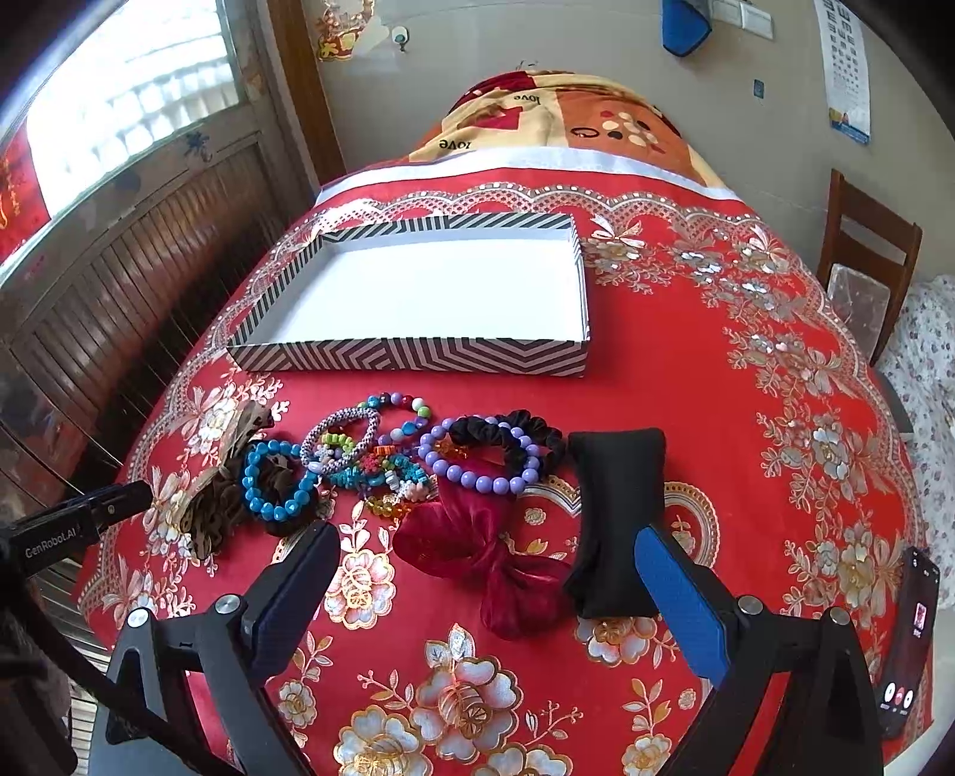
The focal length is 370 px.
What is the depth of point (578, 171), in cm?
42.8
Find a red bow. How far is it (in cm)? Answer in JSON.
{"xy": [449, 540], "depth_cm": 18.5}
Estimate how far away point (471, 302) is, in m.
0.33
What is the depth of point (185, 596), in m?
0.19
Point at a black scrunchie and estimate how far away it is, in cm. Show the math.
Position in the image: (548, 437)
Edge pixels: (517, 410), (559, 465)
Size in pixels = sqrt((559 - 517)^2 + (465 - 410)^2) = 69 px
True size ≈ 4.5 cm
Depth = focal length * true size / size in pixels = 370 * 4.5 / 69 = 24.1 cm
